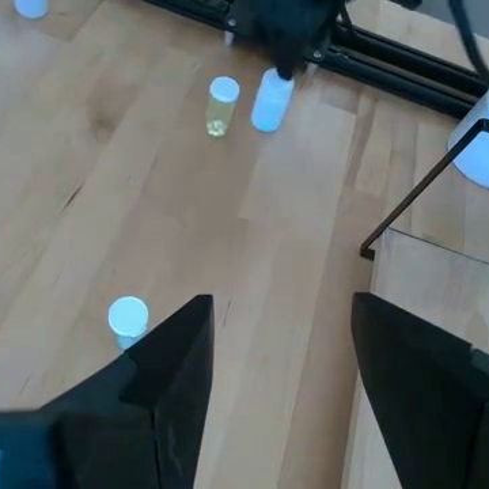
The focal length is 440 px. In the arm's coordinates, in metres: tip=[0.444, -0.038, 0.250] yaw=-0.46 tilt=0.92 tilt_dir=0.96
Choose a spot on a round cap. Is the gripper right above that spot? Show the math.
Round cap: at (129, 311)
Where the gripper would land: (191, 440)
Gap right in the picture ≈ -0.053 m
Gap up in the picture ≈ 0.073 m
Picture right, in the arm's axes = (cos(yaw), sin(yaw)) = (cos(-0.46), sin(-0.46)) = (0.896, -0.444)
Picture up, in the arm's axes = (-sin(yaw), cos(yaw)) = (0.444, 0.896)
Move = gap right × picture right + gap up × picture up = -0.053 × (0.896, -0.444) + 0.073 × (0.444, 0.896) = (-0.015, 0.089) m
Target = tip + move = (0.444, -0.038) + (-0.015, 0.089) = (0.429, 0.051) m
Length of the move = √((-0.015)² + 0.089²) = 0.090 m
Lined up (within 0.02 m)? 0.090 ≥ 0.02, so no
